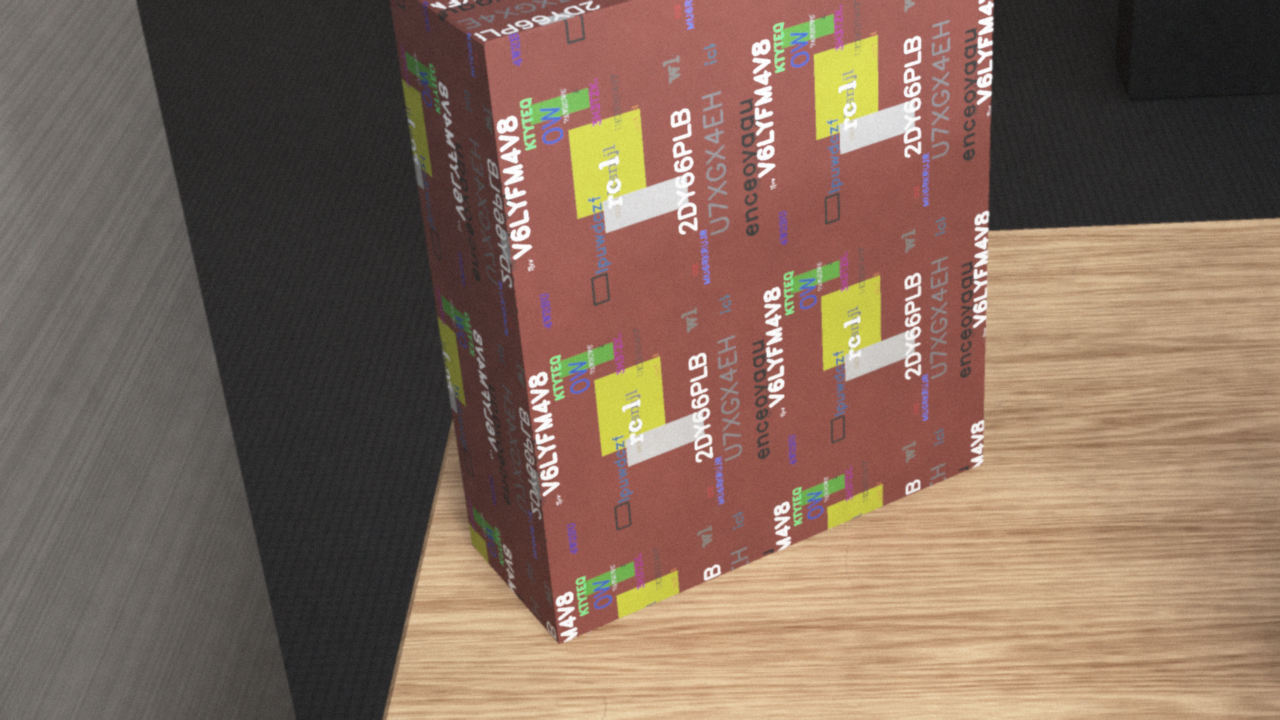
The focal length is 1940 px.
The surface at x=1135, y=381 is how far from the camera? Reply in plain English.

That's 0.73m.

The surface at x=163, y=8 is how far from the camera? Reply in plain English.

That's 3.10m.

The surface at x=1196, y=81 is how far from the camera? Reply in plain English.

That's 2.52m.

The surface at x=323, y=40 is how far from the camera? Reply in plain English.

That's 2.94m.

